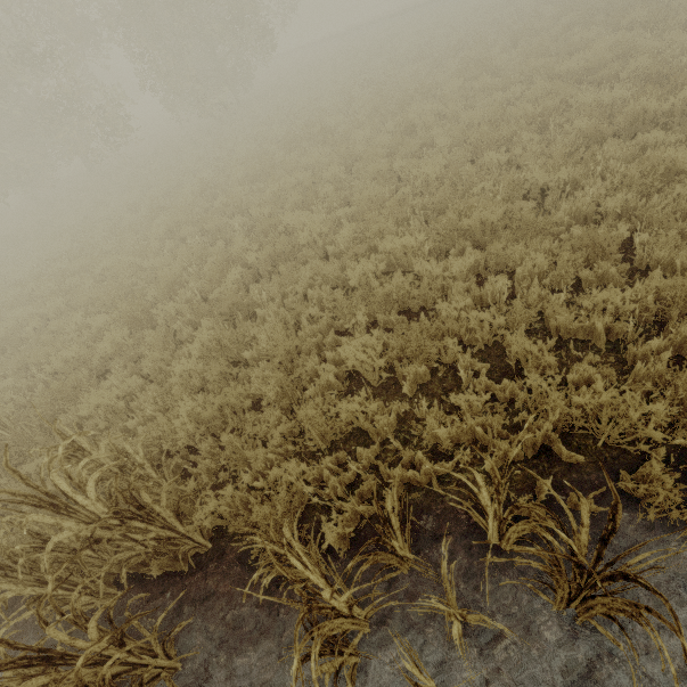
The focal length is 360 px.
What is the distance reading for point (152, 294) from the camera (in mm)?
8135

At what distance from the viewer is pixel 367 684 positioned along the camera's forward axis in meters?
2.81

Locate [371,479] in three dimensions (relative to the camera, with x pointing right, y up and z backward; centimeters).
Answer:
(30, -143, -384)

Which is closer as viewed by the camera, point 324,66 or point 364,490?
point 364,490

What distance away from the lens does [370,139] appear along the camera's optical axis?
1141 centimetres

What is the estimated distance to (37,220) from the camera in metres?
17.3

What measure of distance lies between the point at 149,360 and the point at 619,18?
1594cm

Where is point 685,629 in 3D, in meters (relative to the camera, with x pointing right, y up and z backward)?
(2.37, -1.98, -2.50)

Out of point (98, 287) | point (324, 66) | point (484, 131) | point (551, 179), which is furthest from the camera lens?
point (324, 66)

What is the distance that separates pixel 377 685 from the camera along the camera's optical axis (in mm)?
2784

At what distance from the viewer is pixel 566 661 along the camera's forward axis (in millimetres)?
2566

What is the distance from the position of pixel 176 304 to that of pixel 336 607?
6041mm

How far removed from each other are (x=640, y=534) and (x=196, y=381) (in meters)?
5.28

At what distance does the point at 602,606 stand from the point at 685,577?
3.84ft

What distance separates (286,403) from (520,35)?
16742 millimetres

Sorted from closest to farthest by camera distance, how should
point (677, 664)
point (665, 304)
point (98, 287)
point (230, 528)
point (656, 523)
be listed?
point (677, 664), point (656, 523), point (230, 528), point (665, 304), point (98, 287)

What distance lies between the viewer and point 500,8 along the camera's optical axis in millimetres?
19094

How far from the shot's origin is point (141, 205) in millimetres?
13998

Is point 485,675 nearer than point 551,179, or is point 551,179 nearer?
point 485,675

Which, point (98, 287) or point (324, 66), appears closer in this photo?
point (98, 287)

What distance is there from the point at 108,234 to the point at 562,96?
1376cm

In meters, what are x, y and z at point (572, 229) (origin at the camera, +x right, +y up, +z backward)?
(3.31, 1.64, -5.25)

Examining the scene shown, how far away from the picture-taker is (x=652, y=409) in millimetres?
2916
